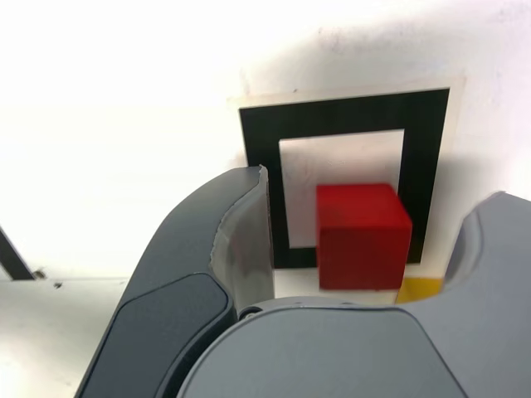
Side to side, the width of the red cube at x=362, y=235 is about 4.1cm.
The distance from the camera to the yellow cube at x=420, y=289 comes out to 20.4cm.
